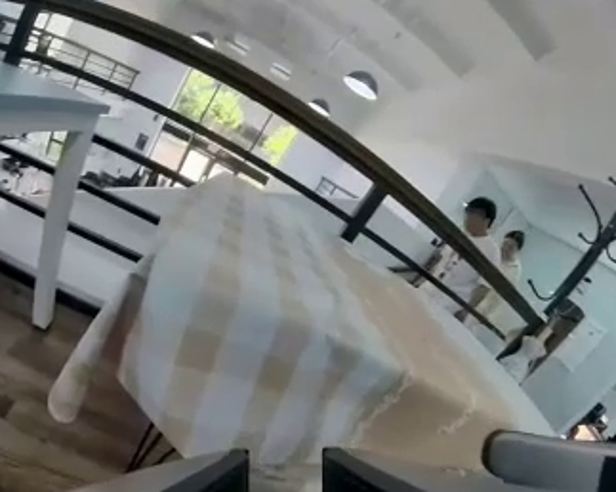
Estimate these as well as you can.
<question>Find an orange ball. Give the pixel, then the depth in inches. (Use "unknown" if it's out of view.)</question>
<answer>unknown</answer>
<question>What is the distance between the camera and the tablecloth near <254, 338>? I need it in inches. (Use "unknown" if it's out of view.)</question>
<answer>8.6 inches</answer>
